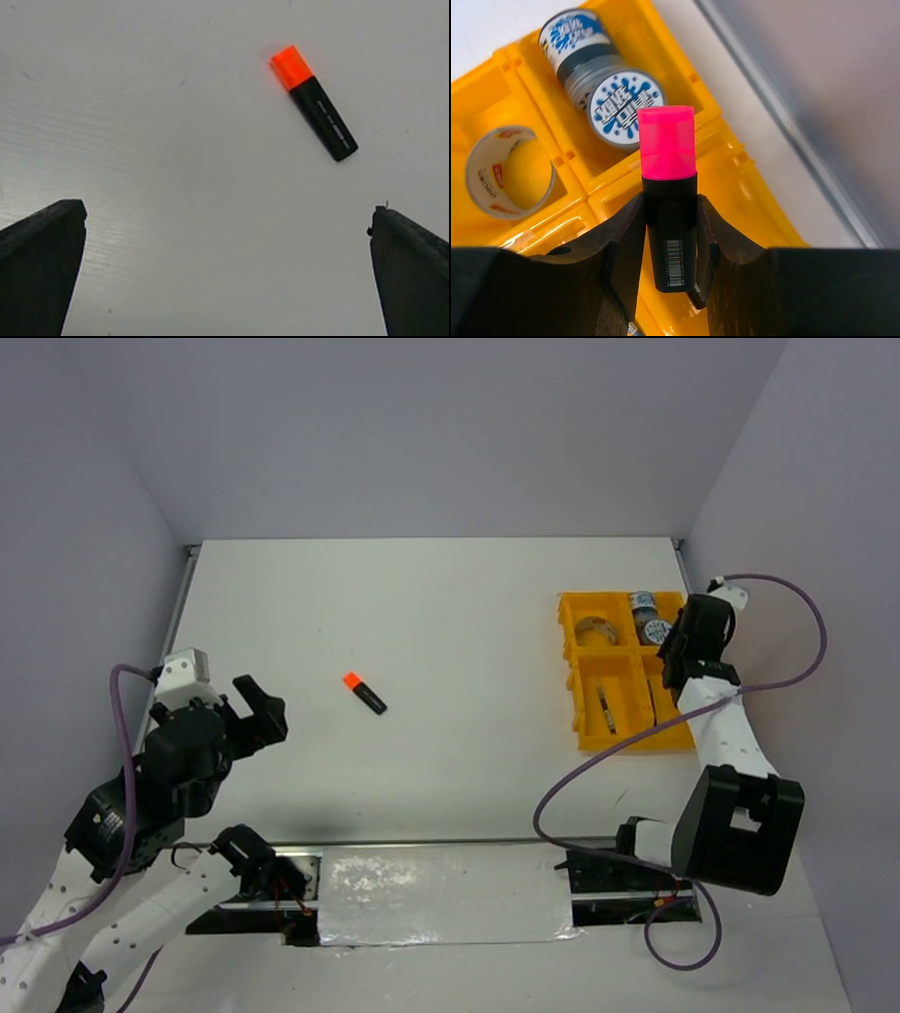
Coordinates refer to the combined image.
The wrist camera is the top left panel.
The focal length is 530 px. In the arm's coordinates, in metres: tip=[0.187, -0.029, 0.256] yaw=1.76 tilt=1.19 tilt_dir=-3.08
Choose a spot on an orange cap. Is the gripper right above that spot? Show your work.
Orange cap: at (292, 69)
Where the gripper would land: (133, 274)
Offset right in the image ≈ 0.116 m
Offset up in the image ≈ 0.168 m
Image right, in the arm's axes = (cos(yaw), sin(yaw)) = (cos(1.76), sin(1.76)) = (-0.188, 0.982)
Image up, in the arm's axes = (-sin(yaw), cos(yaw)) = (-0.982, -0.188)
Move = offset right * image right + offset up * image up = 0.116 * (-0.188, 0.982) + 0.168 * (-0.982, -0.188) = (-0.187, 0.082) m
Goal = tip + move = (0.187, -0.029) + (-0.187, 0.082) = (0.000, 0.053) m
Distance to move = sqrt((-0.187)^2 + 0.082^2) = 0.204 m
Lined up (within 0.02 m)? 0.204 >= 0.02, so no
